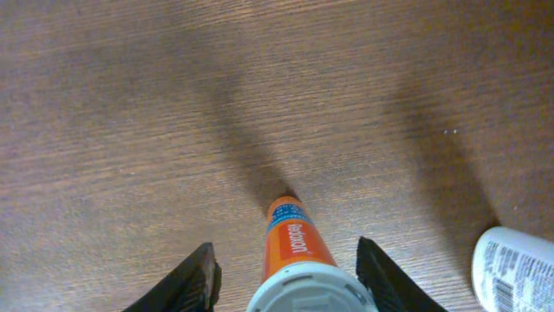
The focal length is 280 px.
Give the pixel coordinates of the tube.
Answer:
(294, 243)

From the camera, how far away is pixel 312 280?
0.068 m

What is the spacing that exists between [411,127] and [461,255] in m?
0.100

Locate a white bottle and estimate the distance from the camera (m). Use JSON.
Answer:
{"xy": [516, 270], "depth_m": 0.166}

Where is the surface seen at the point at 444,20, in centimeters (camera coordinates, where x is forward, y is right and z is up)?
(20.2, 12.3, 9.8)

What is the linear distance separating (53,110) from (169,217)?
0.377ft

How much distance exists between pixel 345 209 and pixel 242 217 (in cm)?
7.5

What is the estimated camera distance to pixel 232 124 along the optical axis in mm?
202

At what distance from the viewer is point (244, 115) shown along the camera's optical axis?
202mm

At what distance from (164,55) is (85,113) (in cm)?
7.1

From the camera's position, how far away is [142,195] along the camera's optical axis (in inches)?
7.96

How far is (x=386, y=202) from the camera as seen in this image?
0.665 feet

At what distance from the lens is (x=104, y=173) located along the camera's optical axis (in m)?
0.202

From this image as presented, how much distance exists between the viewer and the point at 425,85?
202 mm

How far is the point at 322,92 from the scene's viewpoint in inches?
7.95

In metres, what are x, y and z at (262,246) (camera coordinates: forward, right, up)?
(0.203, -0.009, -0.066)
